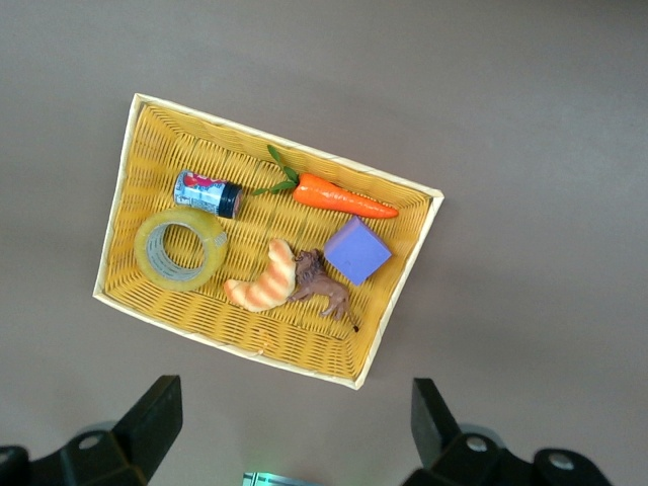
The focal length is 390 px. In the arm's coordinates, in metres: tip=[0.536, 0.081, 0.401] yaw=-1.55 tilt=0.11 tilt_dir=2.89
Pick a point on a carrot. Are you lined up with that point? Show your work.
Carrot: pixel (314, 191)
Spot straight below the gripper: (324, 225)
Offset right in the picture ≈ -0.012 m
Offset up in the picture ≈ 0.050 m
Picture right, in the arm's axes = (cos(yaw), sin(yaw)) = (cos(-1.55), sin(-1.55)) = (0.021, -1.000)
Picture up, in the arm's axes = (-sin(yaw), cos(yaw)) = (1.000, 0.021)
Move = offset right × picture right + offset up × picture up = -0.012 × (0.021, -1.000) + 0.050 × (1.000, 0.021) = (0.050, 0.013) m
Target = tip + move = (0.536, 0.081) + (0.050, 0.013) = (0.586, 0.094) m
Length of the move = √(0.050² + 0.013²) = 0.052 m
Lined up (within 0.02 m)? 0.052 ≥ 0.02, so no
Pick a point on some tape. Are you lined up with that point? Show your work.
Tape: pixel (156, 263)
Spot straight below the gripper: (324, 225)
Offset right in the picture ≈ -0.230 m
Offset up in the picture ≈ -0.046 m
Picture right, in the arm's axes = (cos(yaw), sin(yaw)) = (cos(-1.55), sin(-1.55)) = (0.021, -1.000)
Picture up, in the arm's axes = (-sin(yaw), cos(yaw)) = (1.000, 0.021)
Move = offset right × picture right + offset up × picture up = -0.230 × (0.021, -1.000) + (-0.046) × (1.000, 0.021) = (-0.051, 0.229) m
Target = tip + move = (0.536, 0.081) + (-0.051, 0.229) = (0.485, 0.310) m
Length of the move = √((-0.051)² + 0.229²) = 0.235 m
Lined up (within 0.02 m)? 0.235 ≥ 0.02, so no
